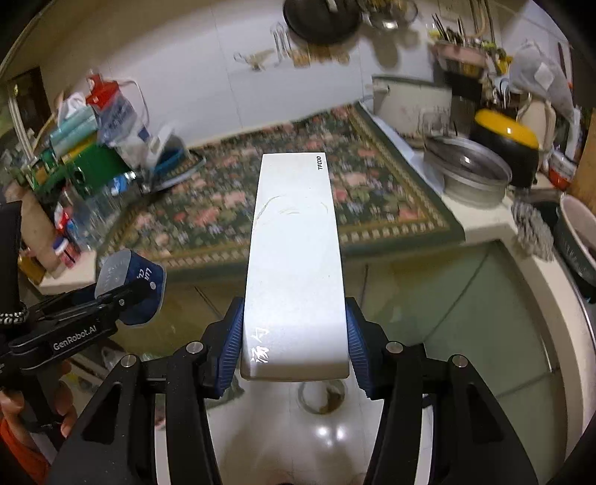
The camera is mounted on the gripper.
Q: What is the depth separation between the long white box at (x=294, y=257) and pixel (x=317, y=425), the farther of the two, in centimeters? Roughly is fine. Answer in JSON.
A: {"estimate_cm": 57}
Q: Please tell me the depth of pixel (x=363, y=215) as seen from the camera. Use centimeters. Roughly is fine. Answer in JSON.
A: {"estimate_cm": 37}
Q: Tell me if pixel (x=325, y=248) is beyond 7 centimetres from the camera. Answer in JSON.
A: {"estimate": true}
Q: what is distance of pixel (x=384, y=140) to the camera
Use centimeters. Roughly is fine. Answer in JSON.
A: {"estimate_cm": 52}
